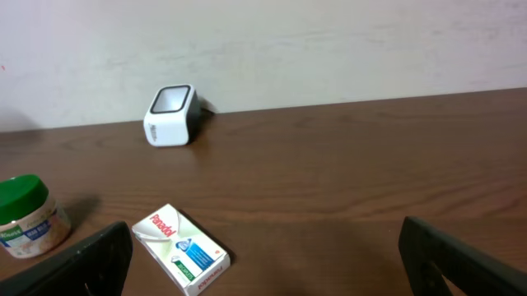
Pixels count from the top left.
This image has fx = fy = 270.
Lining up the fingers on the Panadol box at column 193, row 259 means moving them 6.7 cm to the left and 13.7 cm down.
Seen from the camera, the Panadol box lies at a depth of 26.1 cm.
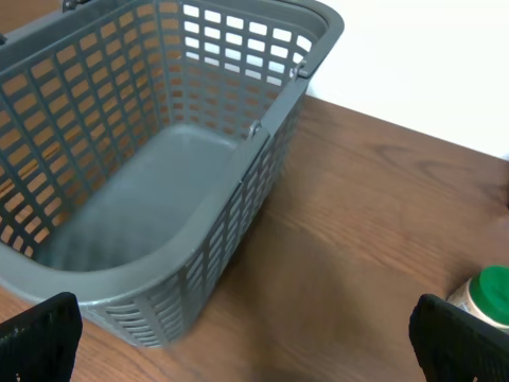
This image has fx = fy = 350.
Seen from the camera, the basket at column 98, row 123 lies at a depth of 47.4 cm.
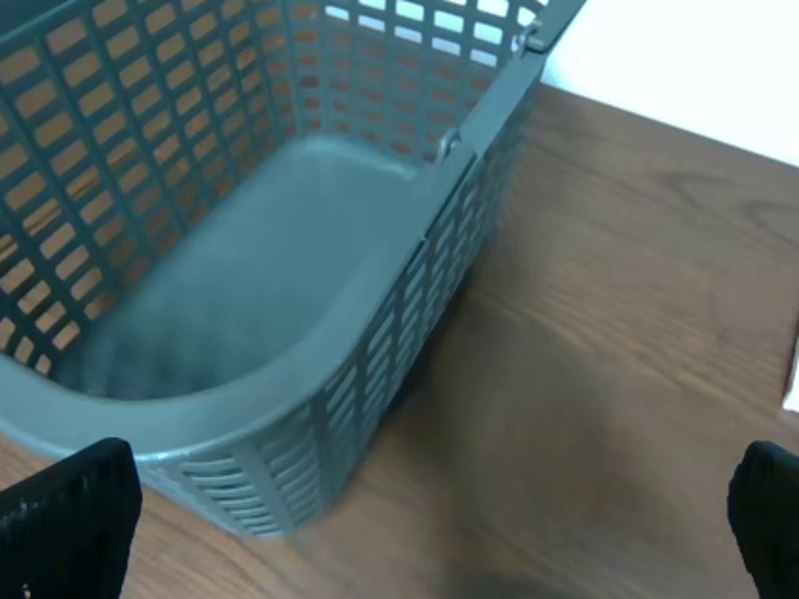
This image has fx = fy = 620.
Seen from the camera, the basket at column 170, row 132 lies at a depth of 47.5 cm.
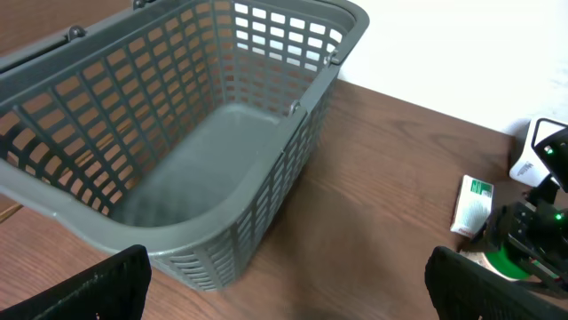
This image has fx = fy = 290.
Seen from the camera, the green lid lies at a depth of 37.0 cm.
